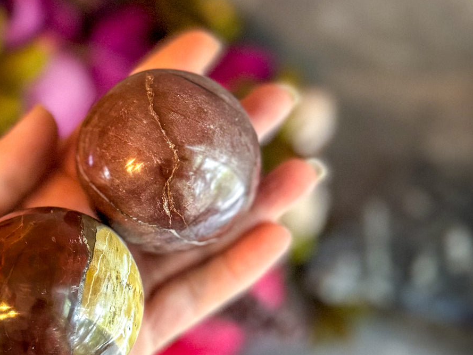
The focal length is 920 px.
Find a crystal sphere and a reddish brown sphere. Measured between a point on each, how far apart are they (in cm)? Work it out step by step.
Crystal sphere: pixel (46, 305), depth: about 24.3 cm
Reddish brown sphere: pixel (168, 160), depth: about 25.9 cm
Offset across the image: about 5.0 cm
Depth offset = 25.9 - 24.3 = 1.6 cm
Distance = sqrt(offset across the image^2 + depth offset^2) = sqrt(5.0^2 + 1.6^2) = 5.2 cm
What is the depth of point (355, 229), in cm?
45.6
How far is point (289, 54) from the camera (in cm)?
44.1
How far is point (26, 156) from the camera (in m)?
0.290
